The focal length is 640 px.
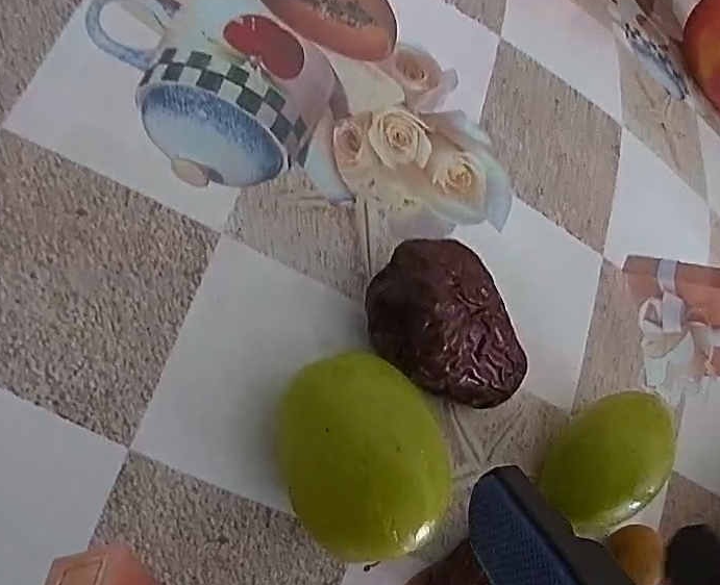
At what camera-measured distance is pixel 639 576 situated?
0.599 feet

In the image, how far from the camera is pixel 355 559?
137 millimetres

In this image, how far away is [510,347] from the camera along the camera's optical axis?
0.171 metres

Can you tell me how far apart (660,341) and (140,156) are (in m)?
0.203

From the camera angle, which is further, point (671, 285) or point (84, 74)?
point (671, 285)

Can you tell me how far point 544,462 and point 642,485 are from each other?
0.035 m

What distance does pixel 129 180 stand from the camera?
0.155 metres

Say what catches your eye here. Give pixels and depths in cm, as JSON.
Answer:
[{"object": "green fruit", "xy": [362, 457], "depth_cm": 13.3}, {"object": "date", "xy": [444, 322], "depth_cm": 15.4}]

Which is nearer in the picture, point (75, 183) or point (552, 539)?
point (552, 539)

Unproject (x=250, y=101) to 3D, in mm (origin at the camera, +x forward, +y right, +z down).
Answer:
(176, -30, -55)

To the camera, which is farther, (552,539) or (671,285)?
(671,285)

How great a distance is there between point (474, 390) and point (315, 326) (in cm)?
4.6

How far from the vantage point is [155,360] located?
14.8 cm

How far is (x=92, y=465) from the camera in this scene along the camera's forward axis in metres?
0.134

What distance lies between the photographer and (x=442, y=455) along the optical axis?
143mm

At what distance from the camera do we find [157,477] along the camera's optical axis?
0.141 m

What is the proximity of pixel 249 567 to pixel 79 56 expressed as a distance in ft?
0.470

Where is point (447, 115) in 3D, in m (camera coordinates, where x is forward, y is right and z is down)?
(0.209, 0.031, -0.058)
